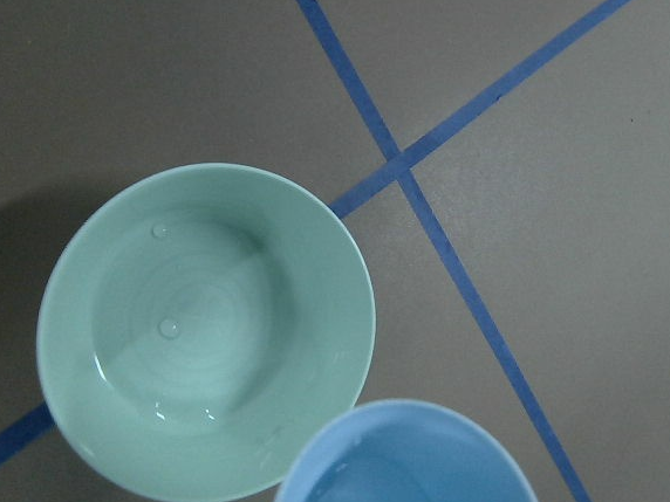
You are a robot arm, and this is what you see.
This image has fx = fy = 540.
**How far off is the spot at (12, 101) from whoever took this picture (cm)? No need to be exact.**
It's about 21 cm away.

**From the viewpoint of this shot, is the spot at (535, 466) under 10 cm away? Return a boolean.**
False

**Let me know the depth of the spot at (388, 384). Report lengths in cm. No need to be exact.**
I'd say 28 cm.

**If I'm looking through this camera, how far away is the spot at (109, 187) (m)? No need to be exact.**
Estimated at 0.22 m.

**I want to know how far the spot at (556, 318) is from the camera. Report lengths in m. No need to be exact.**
0.33 m, roughly.

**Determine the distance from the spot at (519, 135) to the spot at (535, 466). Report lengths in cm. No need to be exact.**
About 20 cm, straight-line.

